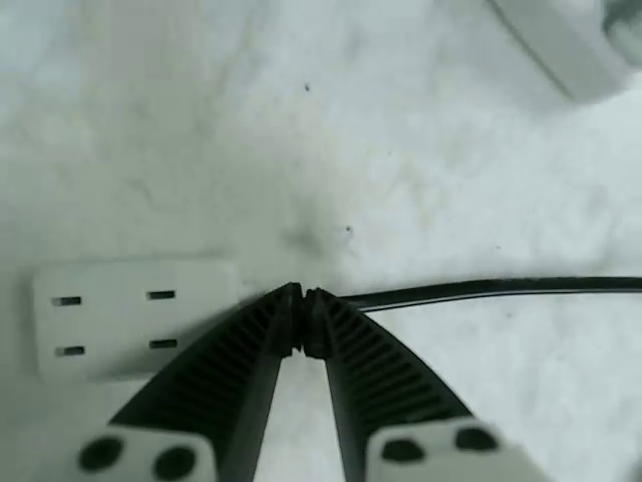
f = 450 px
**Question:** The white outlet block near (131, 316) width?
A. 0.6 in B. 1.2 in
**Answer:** B. 1.2 in

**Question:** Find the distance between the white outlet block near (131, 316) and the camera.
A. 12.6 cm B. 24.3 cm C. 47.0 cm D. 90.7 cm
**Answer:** A. 12.6 cm

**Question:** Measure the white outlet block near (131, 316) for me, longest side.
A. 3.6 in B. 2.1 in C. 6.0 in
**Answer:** B. 2.1 in

